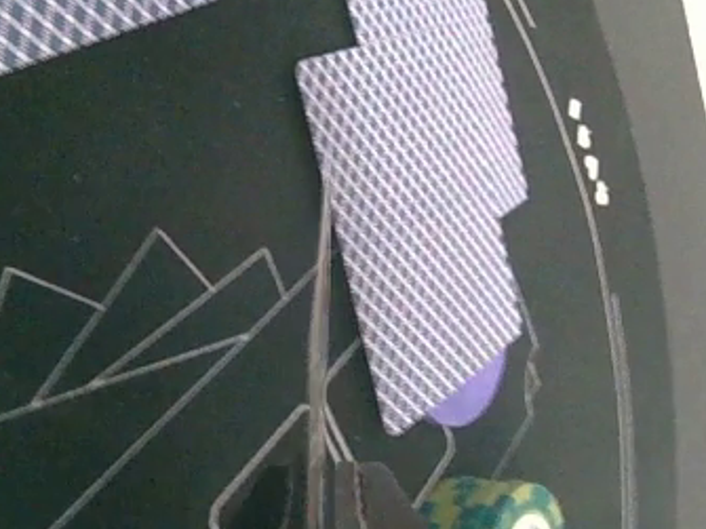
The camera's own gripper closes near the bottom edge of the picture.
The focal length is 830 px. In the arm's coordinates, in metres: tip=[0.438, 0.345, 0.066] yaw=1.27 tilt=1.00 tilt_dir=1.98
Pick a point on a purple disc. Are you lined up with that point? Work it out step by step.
Purple disc: at (458, 412)
Spot straight below the gripper: (76, 458)
Offset right in the image: about 0.105 m
Offset up in the image: about -0.001 m
Image right, in the arm's axes = (cos(yaw), sin(yaw)) = (cos(1.27), sin(1.27)) = (0.296, 0.955)
Image up, in the arm's axes = (-sin(yaw), cos(yaw)) = (-0.955, 0.296)
Move = offset right * image right + offset up * image up = 0.105 * (0.296, 0.955) + (-0.001) * (-0.955, 0.296) = (0.032, 0.100) m
Goal = tip + move = (0.438, 0.345) + (0.032, 0.100) = (0.470, 0.445) m
Length of the move = sqrt(0.032^2 + 0.100^2) = 0.105 m
Lined up (within 0.02 m)? 0.105 >= 0.02, so no
